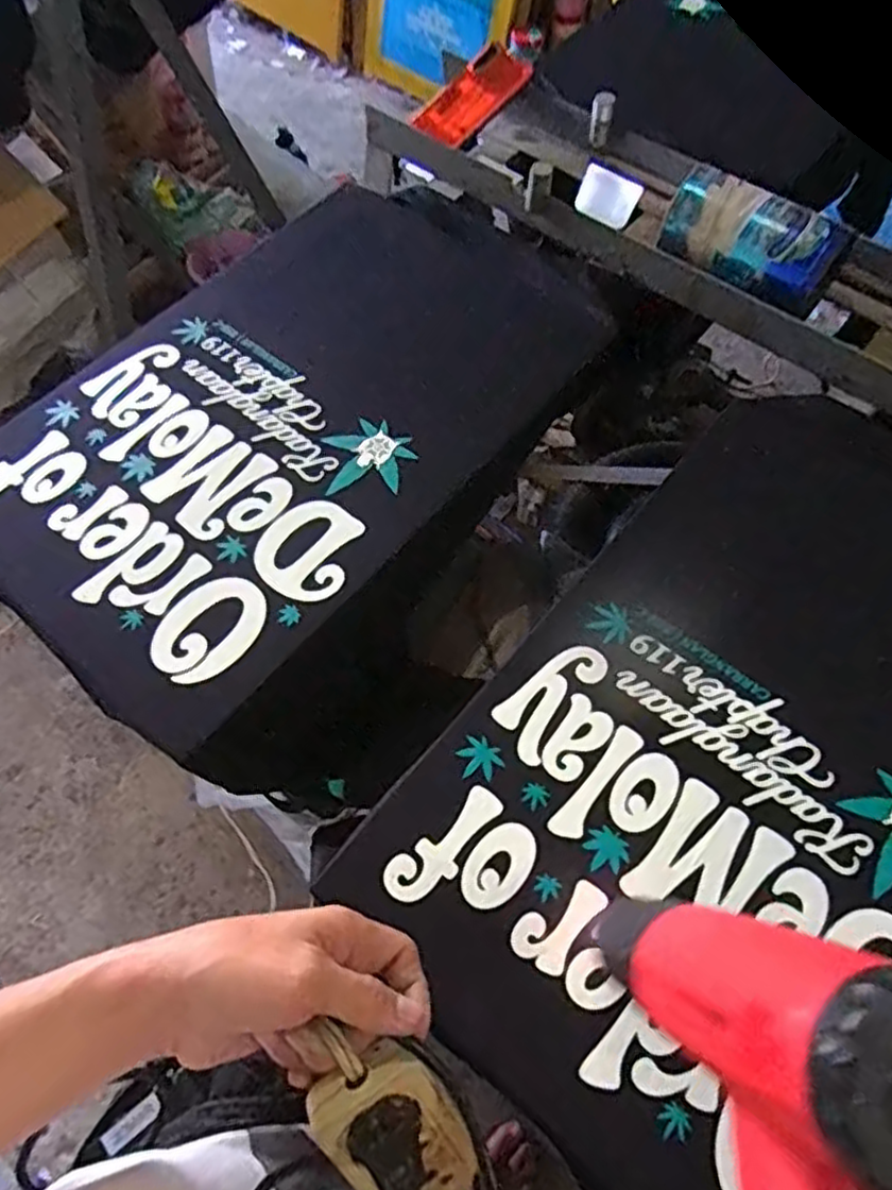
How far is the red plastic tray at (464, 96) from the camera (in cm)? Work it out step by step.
Opposite edges: (431, 137), (516, 57)
Actual size ≈ 15.1 cm
Size in the image = √((516 − 431)² + (137 − 57)²) = 117 px
Focal length ≈ 730 px
Depth = focal length × actual size ÷ size in the image = 730 × 15.1 ÷ 117 = 94.2 cm
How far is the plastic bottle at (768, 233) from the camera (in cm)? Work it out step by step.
Opposite edges: (673, 197), (829, 274)
Actual size ≈ 18.4 cm
Size in the image = √((829 − 673)² + (274 − 197)²) = 174 px
Depth = focal length × actual size ÷ size in the image = 730 × 18.4 ÷ 174 = 77.2 cm
